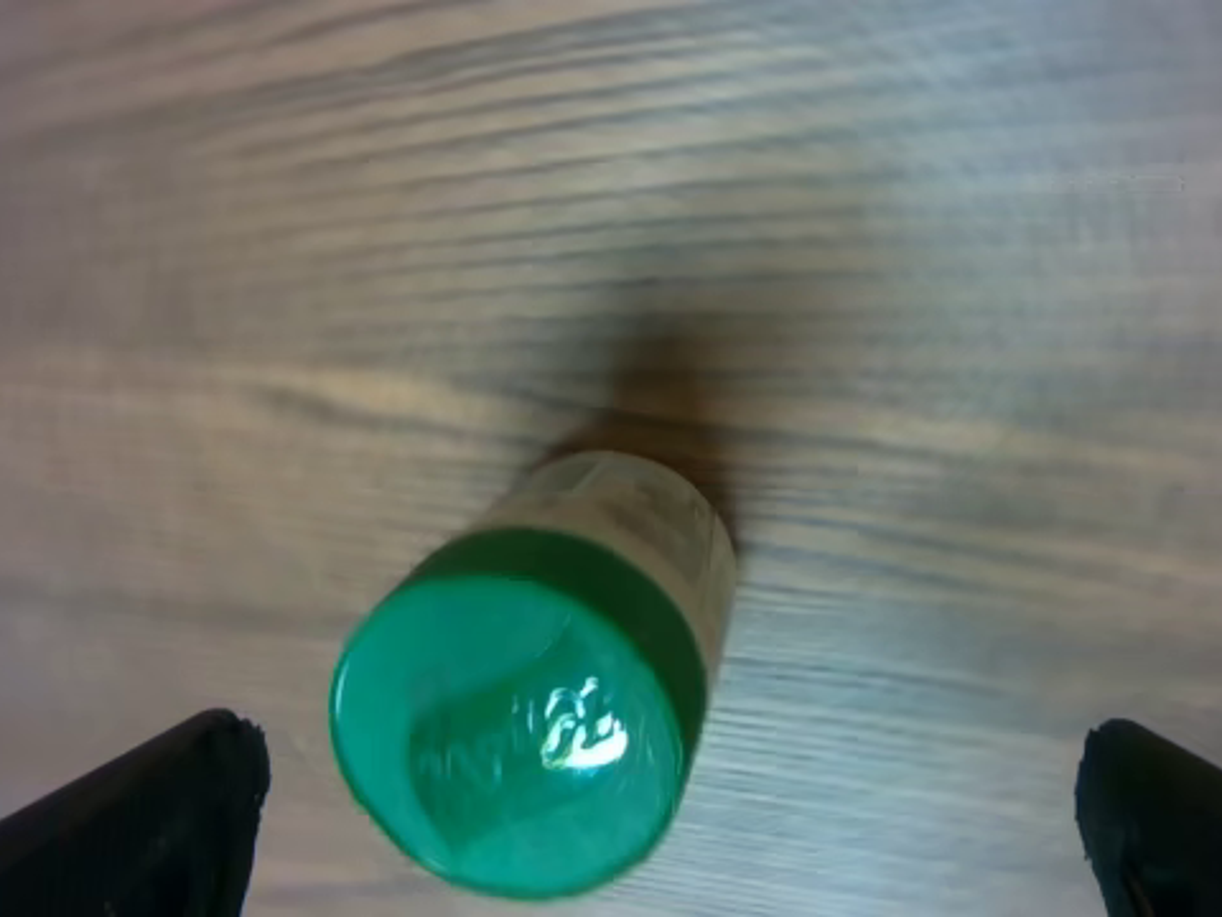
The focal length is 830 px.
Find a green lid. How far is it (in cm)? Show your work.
Position in the image: (518, 701)
Edges: (398, 844), (655, 586)
Size in pixels = √((655 − 398)² + (844 − 586)²) = 364 px
Real size ≈ 6.3 cm
Distance from the camera = focal length × real size ÷ size in pixels = 830 × 6.3 ÷ 364 = 14.4 cm
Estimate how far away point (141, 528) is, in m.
0.25
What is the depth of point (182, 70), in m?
0.21
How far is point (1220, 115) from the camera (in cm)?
17.6
